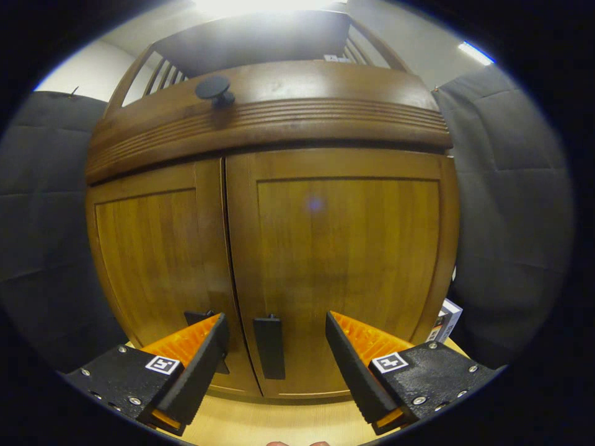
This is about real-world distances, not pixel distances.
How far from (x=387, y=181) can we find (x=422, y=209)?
0.057 meters

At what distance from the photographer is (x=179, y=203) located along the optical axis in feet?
0.647

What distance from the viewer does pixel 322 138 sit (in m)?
0.187

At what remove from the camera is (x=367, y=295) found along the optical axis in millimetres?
209

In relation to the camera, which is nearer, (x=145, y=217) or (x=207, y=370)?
(x=207, y=370)

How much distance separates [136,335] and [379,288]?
0.448 meters

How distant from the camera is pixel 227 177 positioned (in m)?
0.193

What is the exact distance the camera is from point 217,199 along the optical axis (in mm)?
196

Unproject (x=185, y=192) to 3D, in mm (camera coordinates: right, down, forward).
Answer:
(-126, -40, 196)

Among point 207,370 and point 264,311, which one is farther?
point 264,311

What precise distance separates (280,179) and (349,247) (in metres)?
0.106

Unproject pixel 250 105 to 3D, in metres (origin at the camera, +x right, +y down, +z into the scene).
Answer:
(-0.049, -0.152, 0.183)

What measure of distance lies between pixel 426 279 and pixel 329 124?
237mm

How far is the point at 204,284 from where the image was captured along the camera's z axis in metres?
0.209

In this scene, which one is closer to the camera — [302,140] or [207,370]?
[207,370]

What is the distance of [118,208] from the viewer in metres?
0.197

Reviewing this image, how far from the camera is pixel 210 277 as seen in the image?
0.208m

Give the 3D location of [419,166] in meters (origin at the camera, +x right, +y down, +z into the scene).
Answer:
(0.141, -0.072, 0.187)

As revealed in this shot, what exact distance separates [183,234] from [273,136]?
0.159 m

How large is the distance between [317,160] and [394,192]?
0.090 m

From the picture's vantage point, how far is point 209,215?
198 millimetres
